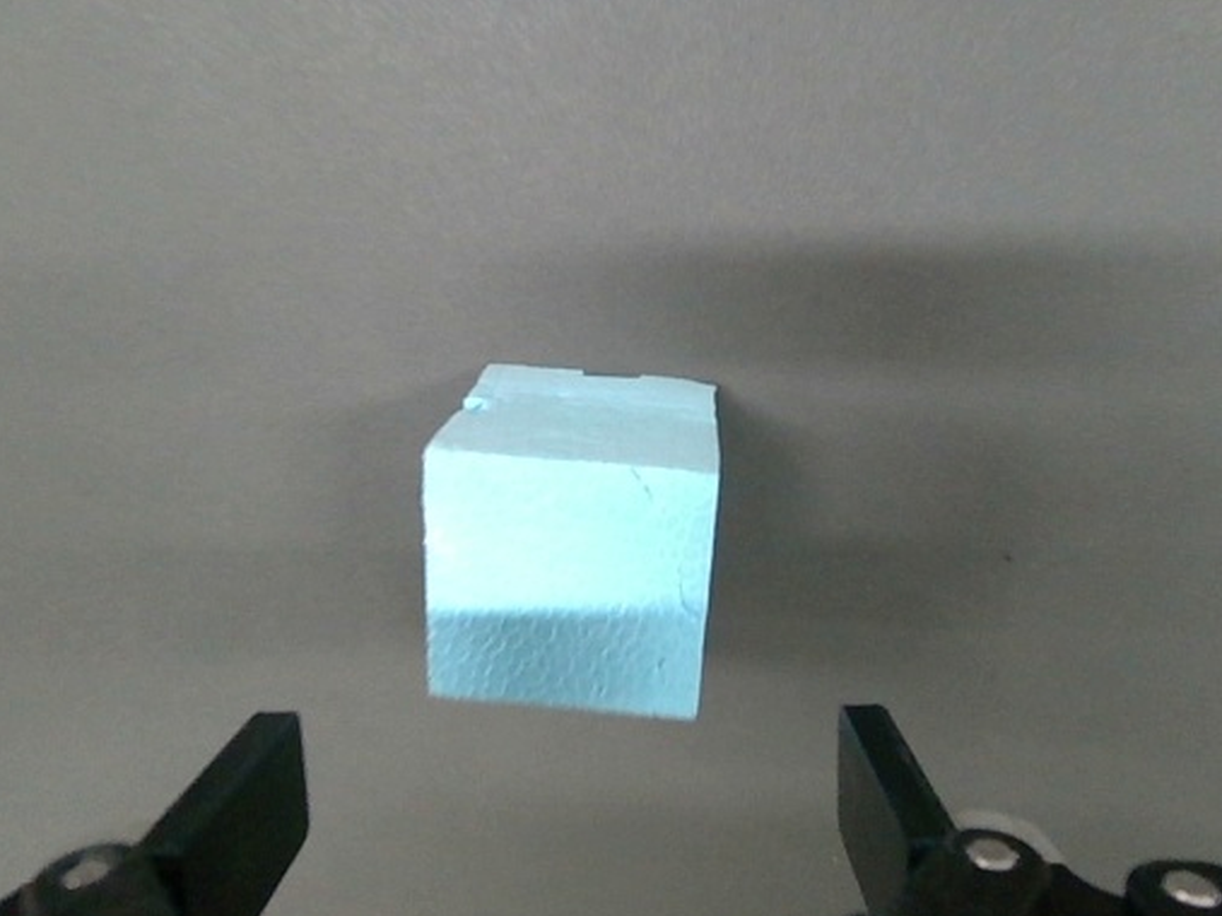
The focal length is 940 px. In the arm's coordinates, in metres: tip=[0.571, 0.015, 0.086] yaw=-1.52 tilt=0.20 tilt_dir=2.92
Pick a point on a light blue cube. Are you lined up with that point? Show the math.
Light blue cube: pixel (570, 480)
Spot straight below the gripper: (591, 682)
Error right in the picture: about -0.002 m
Error up in the picture: about 0.044 m
Picture right, in the arm's axes = (cos(yaw), sin(yaw)) = (cos(-1.52), sin(-1.52)) = (0.051, -0.999)
Picture up, in the arm's axes = (-sin(yaw), cos(yaw)) = (0.999, 0.051)
Move = error right * picture right + error up * picture up = -0.002 * (0.051, -0.999) + 0.044 * (0.999, 0.051) = (0.044, 0.004) m
Goal = tip + move = (0.571, 0.015) + (0.044, 0.004) = (0.615, 0.019) m
Distance to move = sqrt(0.044^2 + 0.004^2) = 0.044 m
Lined up (within 0.02 m)? 0.044 >= 0.02, so no
